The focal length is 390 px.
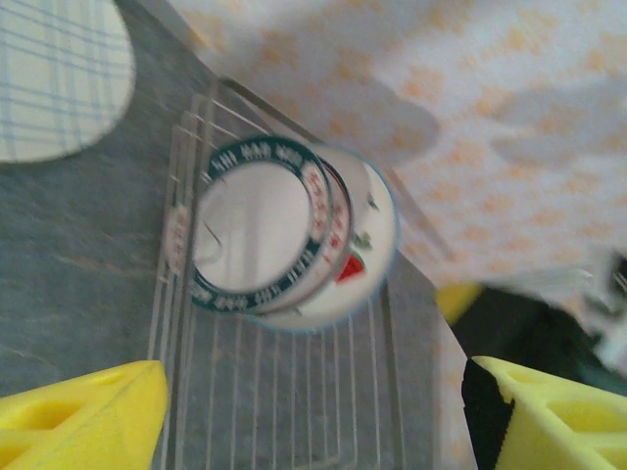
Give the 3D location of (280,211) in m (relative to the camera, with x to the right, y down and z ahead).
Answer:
(-0.026, -0.023, 0.364)

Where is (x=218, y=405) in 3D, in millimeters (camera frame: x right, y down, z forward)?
(-96, 182, 411)

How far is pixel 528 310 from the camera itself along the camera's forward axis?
9.12 inches

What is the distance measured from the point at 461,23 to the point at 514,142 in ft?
0.664

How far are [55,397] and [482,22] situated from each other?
49.2cm

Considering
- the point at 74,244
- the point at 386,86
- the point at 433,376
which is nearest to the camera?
the point at 74,244

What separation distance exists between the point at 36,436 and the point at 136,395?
0.071 feet

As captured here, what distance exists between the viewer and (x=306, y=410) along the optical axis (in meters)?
0.508

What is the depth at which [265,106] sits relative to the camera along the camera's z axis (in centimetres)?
41.6

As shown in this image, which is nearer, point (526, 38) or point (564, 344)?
point (564, 344)

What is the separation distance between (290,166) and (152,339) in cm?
21.4

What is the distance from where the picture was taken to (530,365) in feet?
0.723

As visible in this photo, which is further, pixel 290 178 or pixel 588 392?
pixel 290 178

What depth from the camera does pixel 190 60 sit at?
1.614 ft

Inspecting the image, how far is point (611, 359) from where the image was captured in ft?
0.722

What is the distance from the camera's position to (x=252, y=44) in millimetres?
479

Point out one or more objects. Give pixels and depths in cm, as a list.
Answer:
- red-fruit plate (364,257): 38.4 cm
- dark-rimmed plate (260,225): 36.7 cm

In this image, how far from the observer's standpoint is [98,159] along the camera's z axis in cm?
37.0
